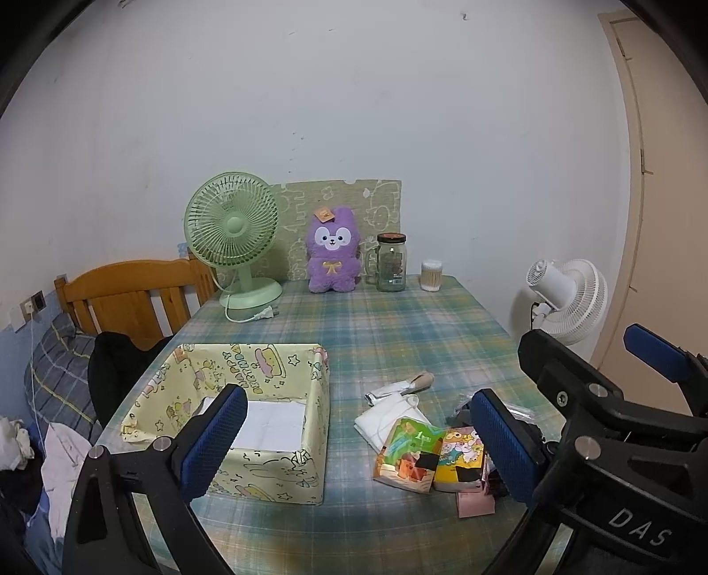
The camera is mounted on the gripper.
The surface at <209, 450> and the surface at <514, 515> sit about 0.286 meters from each other.
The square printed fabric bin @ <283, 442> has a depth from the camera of 0.282 meters.
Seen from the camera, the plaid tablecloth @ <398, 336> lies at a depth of 0.504 meters.
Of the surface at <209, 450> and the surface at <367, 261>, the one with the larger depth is the surface at <367, 261>.
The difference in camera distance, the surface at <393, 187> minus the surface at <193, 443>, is 0.624 meters.
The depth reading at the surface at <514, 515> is 0.181 meters.
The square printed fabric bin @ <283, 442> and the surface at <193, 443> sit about 0.245 meters from each other.
